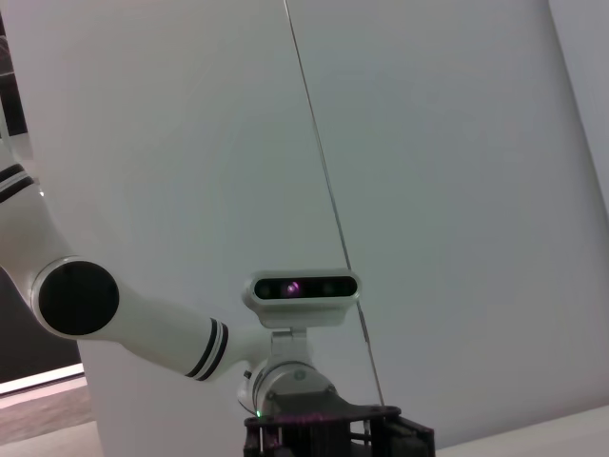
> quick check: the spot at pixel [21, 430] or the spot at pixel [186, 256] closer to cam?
The spot at pixel [186, 256].
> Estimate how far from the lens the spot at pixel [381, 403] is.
798 mm.
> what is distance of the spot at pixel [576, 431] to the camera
746 mm.
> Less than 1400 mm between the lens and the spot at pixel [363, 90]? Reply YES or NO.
YES.
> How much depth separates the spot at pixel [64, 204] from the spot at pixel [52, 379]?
2427 mm.
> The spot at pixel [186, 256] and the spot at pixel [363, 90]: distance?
342 mm.
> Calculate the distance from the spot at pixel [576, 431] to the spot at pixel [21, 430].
2943 mm.
